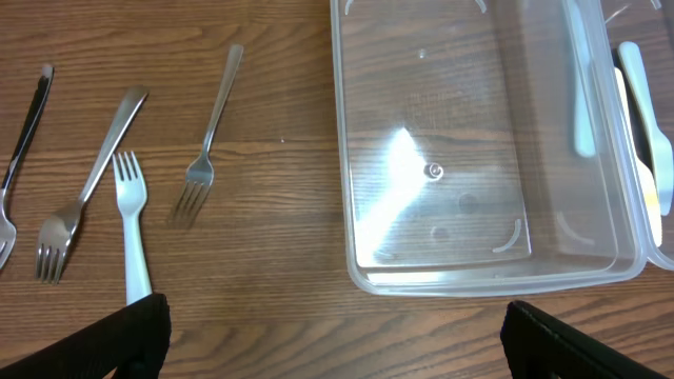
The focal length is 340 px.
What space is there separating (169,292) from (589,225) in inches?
13.27

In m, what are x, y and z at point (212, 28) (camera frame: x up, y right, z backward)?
(0.159, -0.124, -0.335)

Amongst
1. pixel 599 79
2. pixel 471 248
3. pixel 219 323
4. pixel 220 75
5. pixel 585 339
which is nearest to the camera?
pixel 585 339

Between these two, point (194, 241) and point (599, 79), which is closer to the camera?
point (599, 79)

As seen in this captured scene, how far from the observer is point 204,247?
291mm

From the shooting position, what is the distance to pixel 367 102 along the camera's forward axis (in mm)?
325

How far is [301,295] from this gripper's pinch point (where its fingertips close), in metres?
0.20

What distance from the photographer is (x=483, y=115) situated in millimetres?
327

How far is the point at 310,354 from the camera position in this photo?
27.7cm

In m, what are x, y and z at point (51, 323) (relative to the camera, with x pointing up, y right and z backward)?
(-0.108, -0.232, -0.273)

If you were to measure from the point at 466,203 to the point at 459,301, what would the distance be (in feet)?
0.28

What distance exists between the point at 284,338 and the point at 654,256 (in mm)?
261

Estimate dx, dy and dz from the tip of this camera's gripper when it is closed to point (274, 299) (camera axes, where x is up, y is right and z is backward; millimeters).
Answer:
(-57, -52, -190)

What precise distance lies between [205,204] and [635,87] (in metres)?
0.42

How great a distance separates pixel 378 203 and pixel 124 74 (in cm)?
26.8

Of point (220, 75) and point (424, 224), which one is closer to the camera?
point (424, 224)

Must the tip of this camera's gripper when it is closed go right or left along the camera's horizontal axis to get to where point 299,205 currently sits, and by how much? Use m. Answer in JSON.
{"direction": "left", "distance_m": 0.033}

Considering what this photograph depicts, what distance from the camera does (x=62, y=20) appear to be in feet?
1.08

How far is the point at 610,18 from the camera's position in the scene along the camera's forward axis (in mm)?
357

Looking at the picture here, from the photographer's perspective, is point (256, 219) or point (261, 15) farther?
point (261, 15)

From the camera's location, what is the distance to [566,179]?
317 mm

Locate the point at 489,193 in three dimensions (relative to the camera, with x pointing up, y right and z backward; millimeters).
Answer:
(-2, 138, -312)

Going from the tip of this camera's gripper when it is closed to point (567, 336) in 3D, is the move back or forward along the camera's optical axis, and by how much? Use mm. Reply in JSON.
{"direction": "back", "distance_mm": 24}

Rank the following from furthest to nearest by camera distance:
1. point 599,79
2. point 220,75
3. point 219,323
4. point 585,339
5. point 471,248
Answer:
point 220,75
point 471,248
point 219,323
point 599,79
point 585,339

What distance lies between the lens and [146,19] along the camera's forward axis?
0.33 meters

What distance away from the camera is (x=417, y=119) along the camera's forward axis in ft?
1.06

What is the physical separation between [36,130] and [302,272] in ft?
0.90
